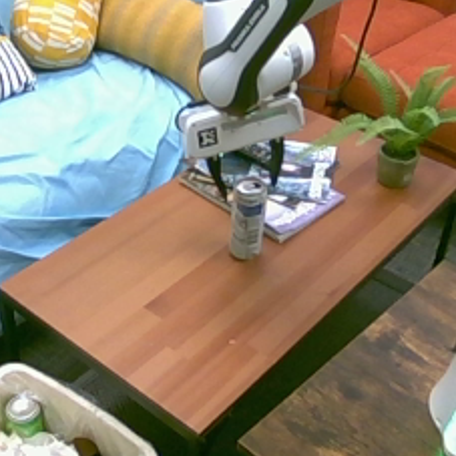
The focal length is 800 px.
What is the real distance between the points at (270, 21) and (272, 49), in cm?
3.7
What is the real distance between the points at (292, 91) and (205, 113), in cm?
13.7
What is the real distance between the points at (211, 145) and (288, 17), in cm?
34.5
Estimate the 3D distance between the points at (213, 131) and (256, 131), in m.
0.070
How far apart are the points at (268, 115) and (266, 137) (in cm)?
3.7
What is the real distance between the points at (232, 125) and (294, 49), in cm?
19.7
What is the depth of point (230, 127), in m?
1.254
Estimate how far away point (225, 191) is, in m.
1.320
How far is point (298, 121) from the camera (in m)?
1.276
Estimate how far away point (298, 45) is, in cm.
109.6
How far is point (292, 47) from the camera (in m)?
1.091
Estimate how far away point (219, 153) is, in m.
1.279
